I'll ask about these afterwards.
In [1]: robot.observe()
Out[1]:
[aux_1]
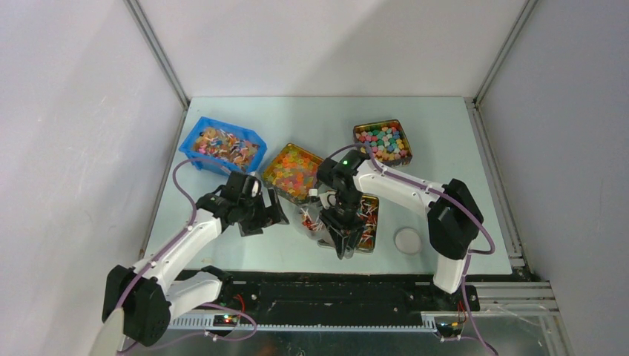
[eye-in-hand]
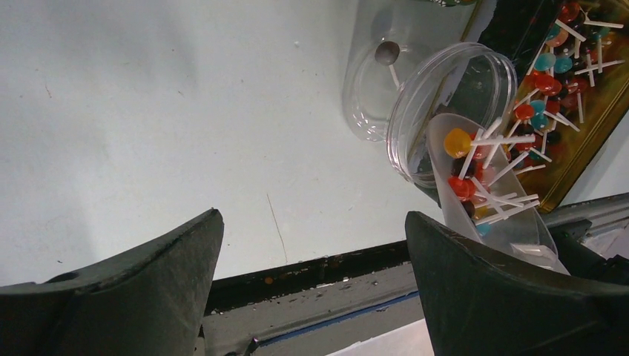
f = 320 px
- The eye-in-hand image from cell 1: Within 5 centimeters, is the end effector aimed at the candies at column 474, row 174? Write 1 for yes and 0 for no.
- 0
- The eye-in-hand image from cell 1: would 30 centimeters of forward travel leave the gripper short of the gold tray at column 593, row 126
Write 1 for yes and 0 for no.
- 0
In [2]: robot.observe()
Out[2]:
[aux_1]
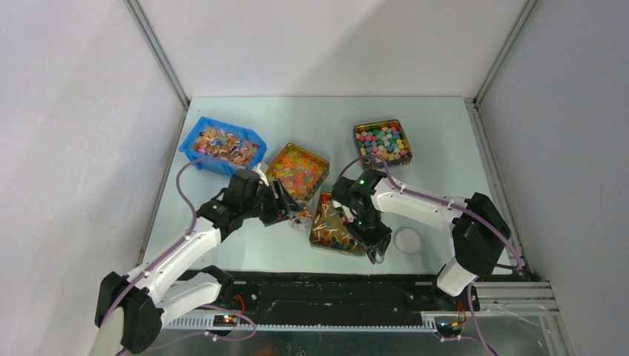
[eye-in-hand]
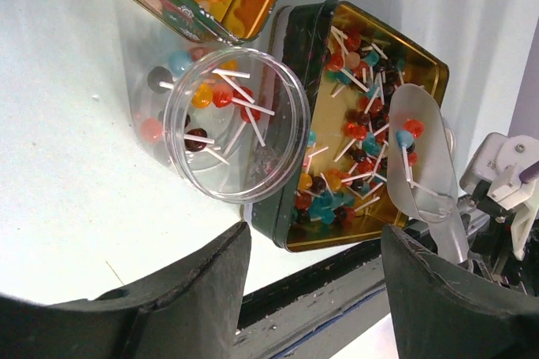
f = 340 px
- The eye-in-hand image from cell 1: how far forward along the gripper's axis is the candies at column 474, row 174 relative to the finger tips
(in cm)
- about 3.0 centimeters
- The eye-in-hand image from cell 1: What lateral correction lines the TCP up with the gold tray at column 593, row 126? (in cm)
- 26.4 centimeters to the right
